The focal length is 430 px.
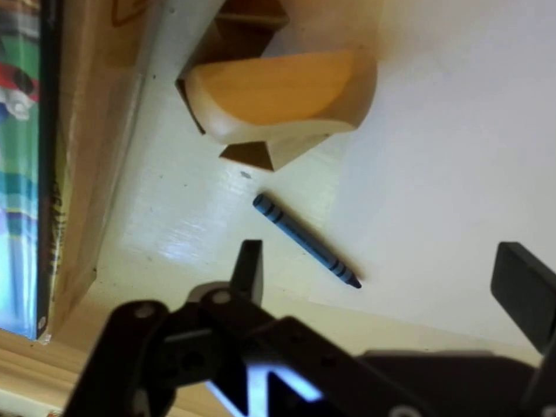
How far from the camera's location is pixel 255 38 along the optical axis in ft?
0.521

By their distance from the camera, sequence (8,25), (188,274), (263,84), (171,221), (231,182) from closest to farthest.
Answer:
(8,25) → (263,84) → (231,182) → (171,221) → (188,274)

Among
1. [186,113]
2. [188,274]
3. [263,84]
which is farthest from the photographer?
[188,274]

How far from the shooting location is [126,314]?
10.6cm

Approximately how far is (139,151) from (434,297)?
185 millimetres

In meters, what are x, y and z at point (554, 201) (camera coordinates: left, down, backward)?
(-0.125, -0.003, -0.190)

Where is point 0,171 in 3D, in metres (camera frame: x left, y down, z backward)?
(0.099, -0.013, -0.158)

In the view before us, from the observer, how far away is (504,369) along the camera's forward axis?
0.293 feet

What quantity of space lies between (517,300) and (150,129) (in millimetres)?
173

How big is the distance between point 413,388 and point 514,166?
5.36 inches

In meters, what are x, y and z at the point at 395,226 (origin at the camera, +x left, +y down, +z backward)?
(-0.061, 0.009, -0.221)

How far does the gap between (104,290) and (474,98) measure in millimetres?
274

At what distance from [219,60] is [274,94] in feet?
0.081

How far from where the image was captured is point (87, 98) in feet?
0.470

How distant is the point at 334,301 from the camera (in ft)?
0.901

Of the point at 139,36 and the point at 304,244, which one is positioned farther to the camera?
the point at 304,244

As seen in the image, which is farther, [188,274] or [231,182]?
[188,274]

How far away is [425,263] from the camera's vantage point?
9.20 inches

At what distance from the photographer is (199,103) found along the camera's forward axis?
0.152 meters

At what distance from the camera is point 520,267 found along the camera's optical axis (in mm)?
137

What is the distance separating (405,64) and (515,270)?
8.5cm

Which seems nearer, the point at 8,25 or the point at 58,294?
the point at 8,25

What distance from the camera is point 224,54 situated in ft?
0.504
